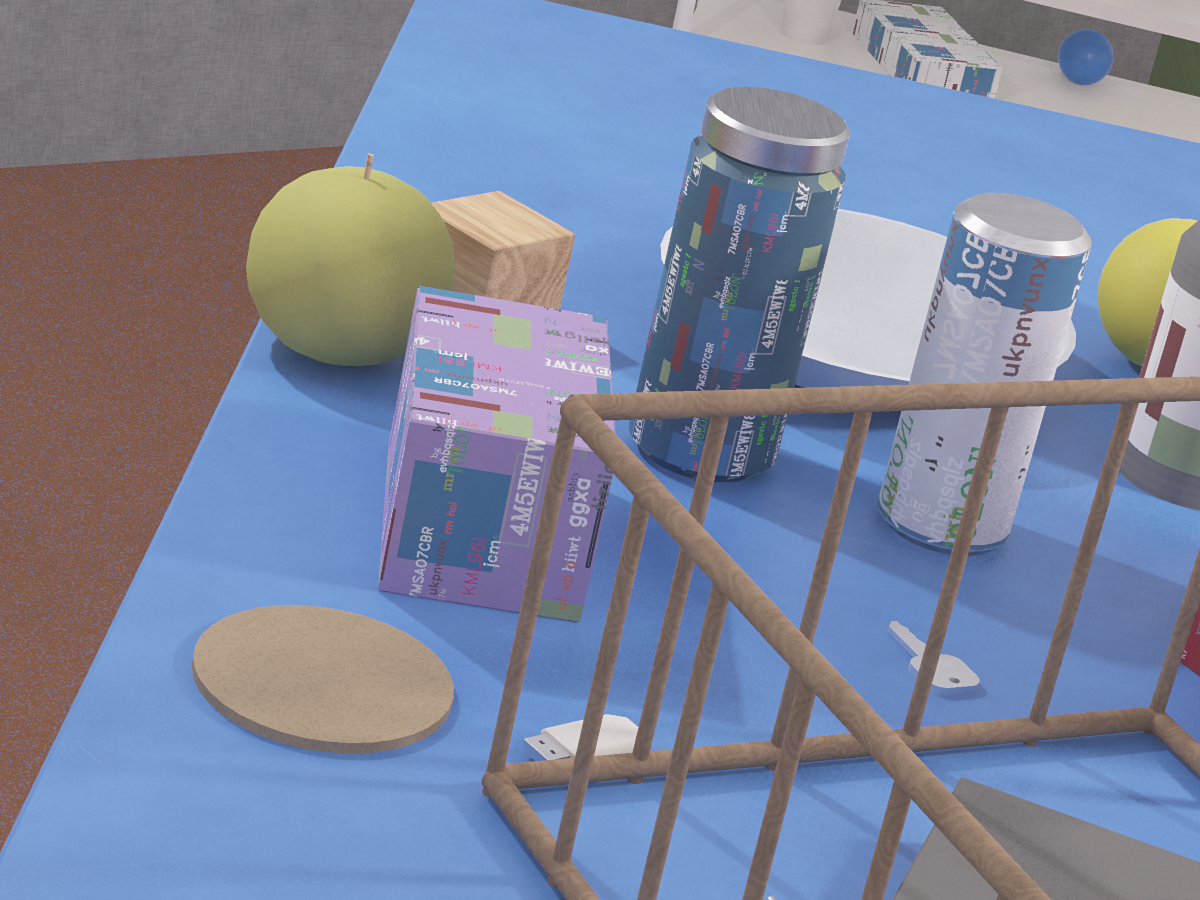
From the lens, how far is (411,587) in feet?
3.689

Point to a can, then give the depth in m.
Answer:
(984, 338), 1.198 m

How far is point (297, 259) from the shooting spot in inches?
48.95

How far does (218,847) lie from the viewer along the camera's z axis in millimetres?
963

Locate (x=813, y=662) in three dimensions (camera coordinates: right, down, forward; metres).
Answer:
(0.056, 0.056, 0.841)

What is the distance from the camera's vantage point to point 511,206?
4.426 ft

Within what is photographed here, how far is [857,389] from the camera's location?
3.301ft

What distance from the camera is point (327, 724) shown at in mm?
1031

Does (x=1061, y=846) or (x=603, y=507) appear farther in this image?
(x=603, y=507)

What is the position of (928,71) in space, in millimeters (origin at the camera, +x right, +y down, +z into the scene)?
(323, -372, 3143)

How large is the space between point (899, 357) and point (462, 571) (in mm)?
339

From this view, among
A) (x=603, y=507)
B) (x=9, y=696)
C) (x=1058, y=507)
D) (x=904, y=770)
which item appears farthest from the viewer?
(x=9, y=696)

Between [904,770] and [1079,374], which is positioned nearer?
[904,770]

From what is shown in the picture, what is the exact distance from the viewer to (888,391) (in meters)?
1.011

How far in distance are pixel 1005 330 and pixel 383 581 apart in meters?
0.256

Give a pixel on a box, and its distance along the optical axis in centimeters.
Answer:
(491,453), 110.2 centimeters

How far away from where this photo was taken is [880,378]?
129.8 cm

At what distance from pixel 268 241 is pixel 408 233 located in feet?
0.182

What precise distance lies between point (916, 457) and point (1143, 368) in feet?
0.496
